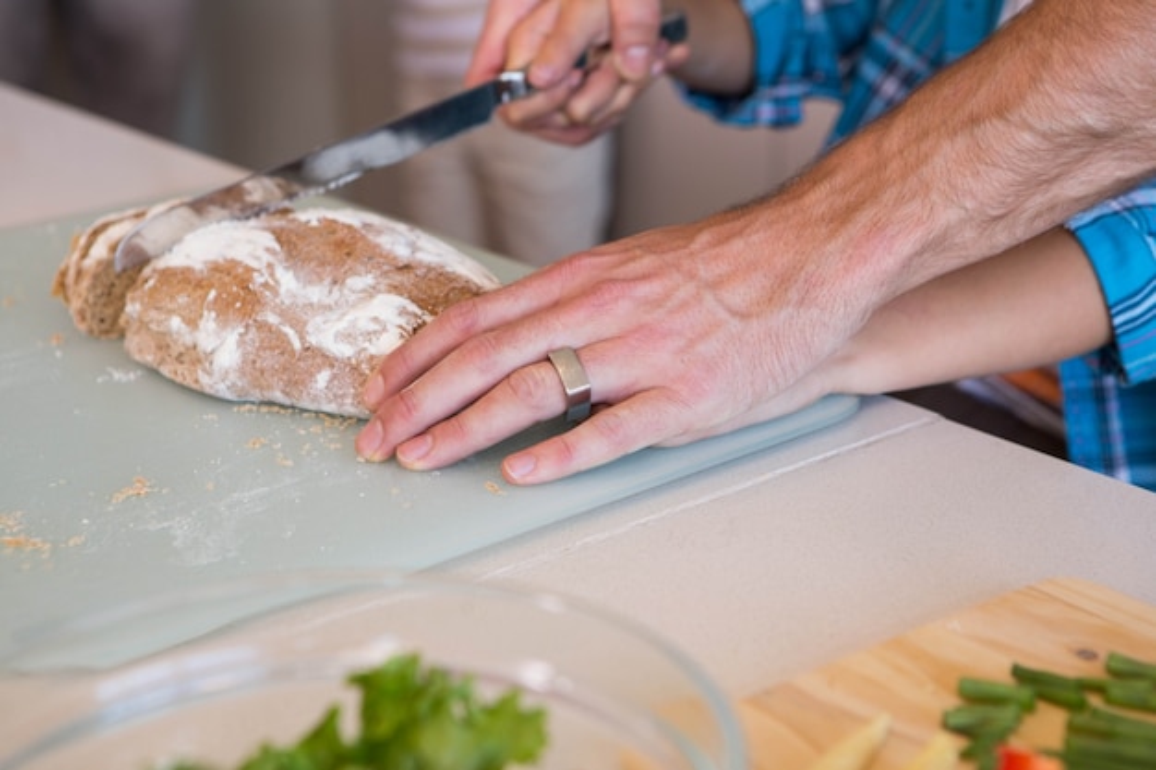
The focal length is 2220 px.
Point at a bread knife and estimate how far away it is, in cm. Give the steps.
Location: (342, 163)
Opposite edges: (115, 257), (686, 24)
Size in pixels = sqrt((686 - 115)^2 + (257 - 24)^2) = 617 px
Real size ≈ 27.9 cm
Distance from the camera = focal length * real size / size in pixels = 2220 * 27.9 / 617 = 100.4 cm
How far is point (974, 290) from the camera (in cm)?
93.4
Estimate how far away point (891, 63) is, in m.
1.24
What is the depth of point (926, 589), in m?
0.77
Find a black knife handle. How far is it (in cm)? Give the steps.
Location: (663, 30)
Opposite edges: (575, 63), (686, 23)
Size in pixels = sqrt((686 - 575)^2 + (63 - 23)^2) = 118 px
Real size ≈ 6.3 cm
Distance from the camera = focal length * real size / size in pixels = 2220 * 6.3 / 118 = 118.5 cm
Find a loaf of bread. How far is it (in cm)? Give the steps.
Location: (270, 301)
Opposite edges: (71, 309), (495, 287)
Size in pixels = sqrt((495 - 71)^2 + (309 - 287)^2) = 425 px
Real size ≈ 17.7 cm
Distance from the camera = focal length * real size / size in pixels = 2220 * 17.7 / 425 = 92.5 cm
